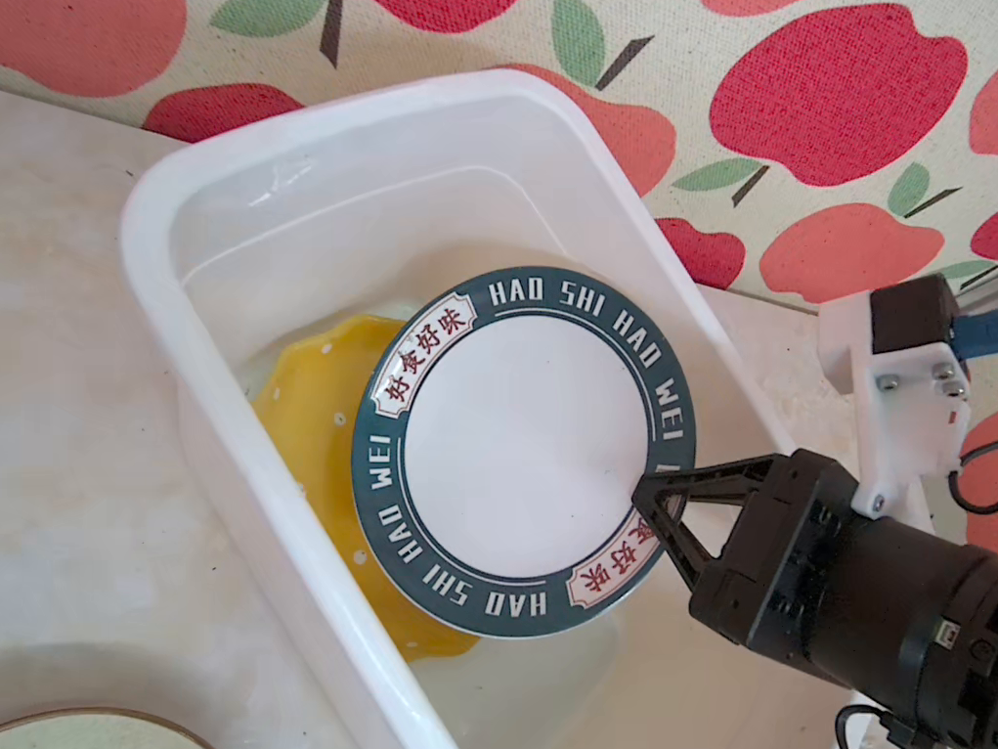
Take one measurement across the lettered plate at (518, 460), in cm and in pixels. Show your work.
True span ≈ 16.7 cm
Edge pixels: (454, 628), (585, 276)
Span in the image = sqrt((585 - 454)^2 + (628 - 276)^2) = 376 px
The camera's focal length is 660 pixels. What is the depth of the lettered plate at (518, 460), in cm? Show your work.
Depth = focal length * true span / span in the image = 660 * 16.7 / 376 = 29.3 cm
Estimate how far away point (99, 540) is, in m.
0.332
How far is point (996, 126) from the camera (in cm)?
50.0
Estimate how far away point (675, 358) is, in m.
0.329
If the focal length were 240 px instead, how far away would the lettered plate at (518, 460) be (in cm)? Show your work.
Depth = focal length * true span / span in the image = 240 * 16.7 / 376 = 10.7 cm
